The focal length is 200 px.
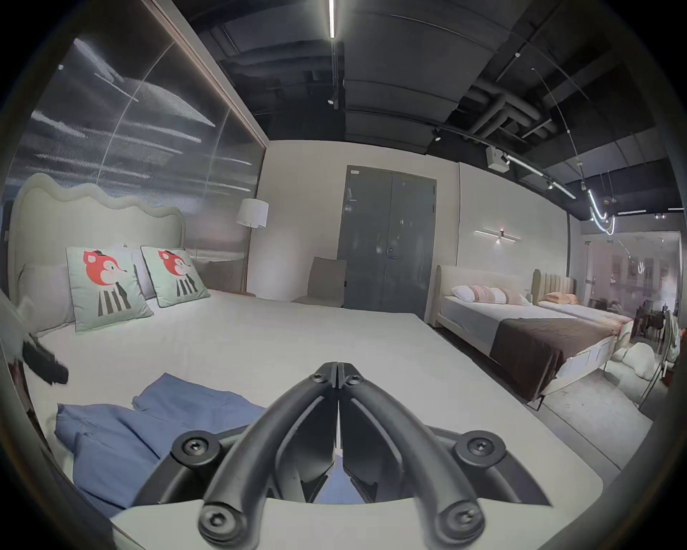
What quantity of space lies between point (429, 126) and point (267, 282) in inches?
127.47

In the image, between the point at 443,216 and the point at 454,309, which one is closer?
the point at 454,309

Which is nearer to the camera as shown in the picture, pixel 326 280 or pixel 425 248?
pixel 326 280

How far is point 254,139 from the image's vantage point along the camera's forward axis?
2.44 m

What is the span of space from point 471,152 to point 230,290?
4.62 metres

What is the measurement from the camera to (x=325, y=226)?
292.8 centimetres

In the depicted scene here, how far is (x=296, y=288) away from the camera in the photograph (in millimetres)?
2972

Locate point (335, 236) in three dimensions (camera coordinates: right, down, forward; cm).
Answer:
(-11.5, -58.2, 293.9)

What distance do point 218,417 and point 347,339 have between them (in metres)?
0.62

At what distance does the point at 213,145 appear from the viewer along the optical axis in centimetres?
160.2

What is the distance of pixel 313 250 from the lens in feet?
9.66

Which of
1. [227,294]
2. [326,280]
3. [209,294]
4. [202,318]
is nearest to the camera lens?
[202,318]

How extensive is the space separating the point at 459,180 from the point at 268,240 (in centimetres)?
330.0

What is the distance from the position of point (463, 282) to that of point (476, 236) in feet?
2.92

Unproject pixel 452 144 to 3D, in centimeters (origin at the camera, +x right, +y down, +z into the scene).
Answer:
(195.4, -236.8, 283.3)

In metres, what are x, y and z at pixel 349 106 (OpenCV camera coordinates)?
(0.073, -2.148, 1.987)

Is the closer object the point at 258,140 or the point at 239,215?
the point at 239,215

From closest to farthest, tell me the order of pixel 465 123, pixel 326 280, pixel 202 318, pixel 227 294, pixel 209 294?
pixel 202 318, pixel 209 294, pixel 227 294, pixel 326 280, pixel 465 123

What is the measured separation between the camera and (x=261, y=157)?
2.81 meters

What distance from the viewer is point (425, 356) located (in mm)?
712

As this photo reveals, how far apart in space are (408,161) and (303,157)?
1698 millimetres

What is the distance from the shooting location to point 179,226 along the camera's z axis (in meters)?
1.36

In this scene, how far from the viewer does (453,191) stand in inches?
112.90
